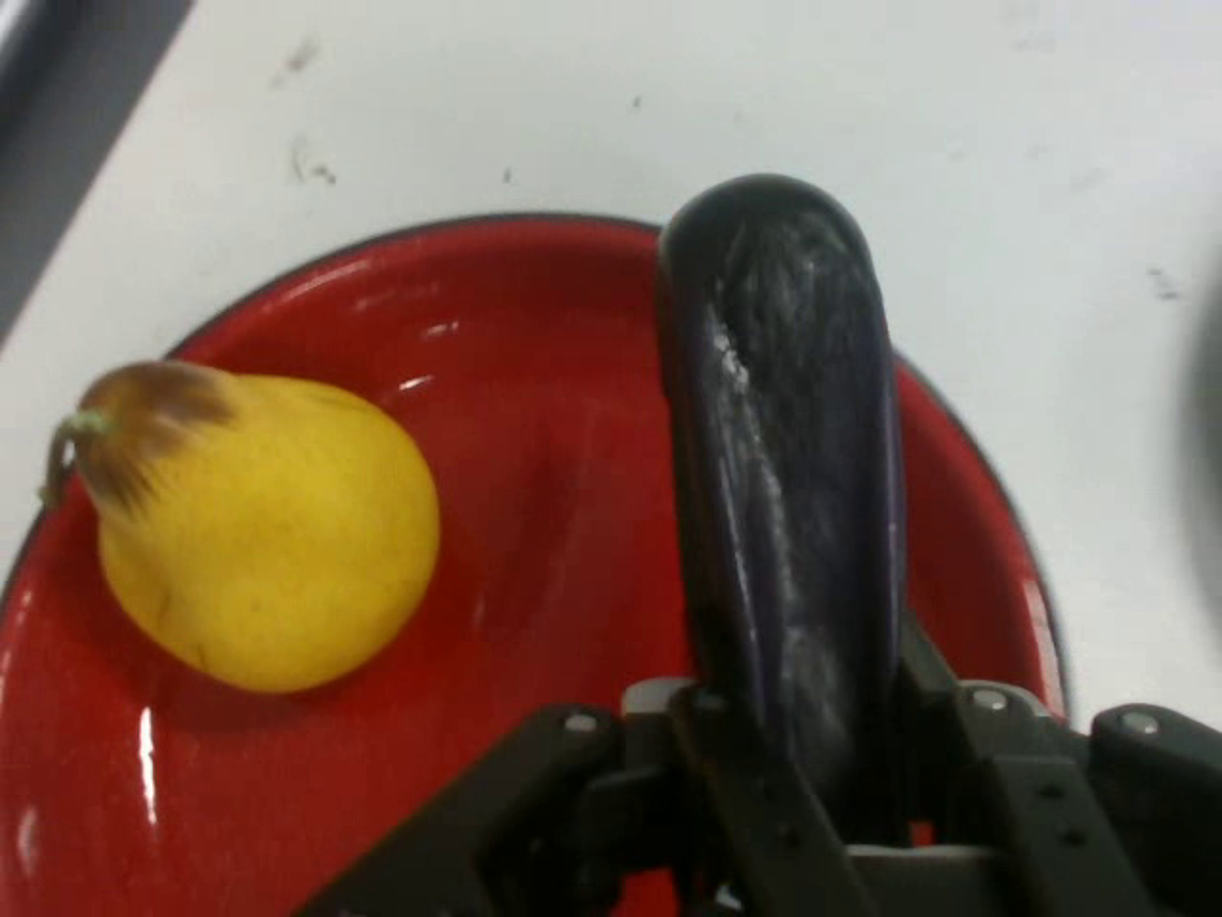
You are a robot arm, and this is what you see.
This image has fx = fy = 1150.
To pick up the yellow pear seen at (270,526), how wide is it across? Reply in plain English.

The true width of the yellow pear seen at (270,526) is 9.7 cm.

